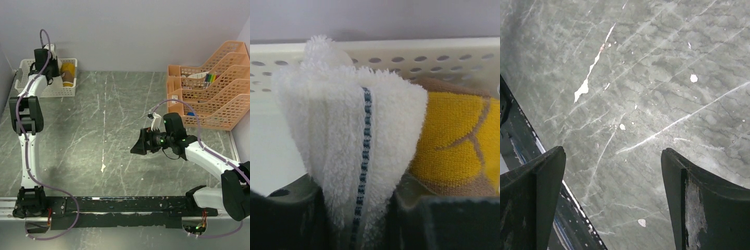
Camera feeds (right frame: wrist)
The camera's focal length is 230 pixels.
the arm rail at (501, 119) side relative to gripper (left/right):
Left
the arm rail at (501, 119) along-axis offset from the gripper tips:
20 centimetres
